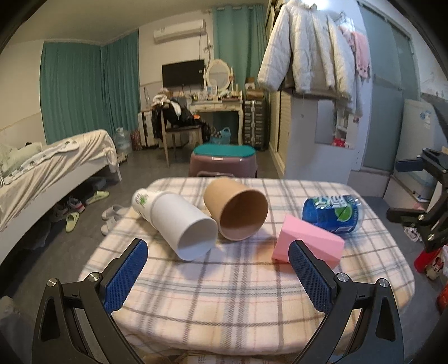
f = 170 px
Determine whether the white paper cup at (175,211) is narrower than 20 cm. True or false?
true
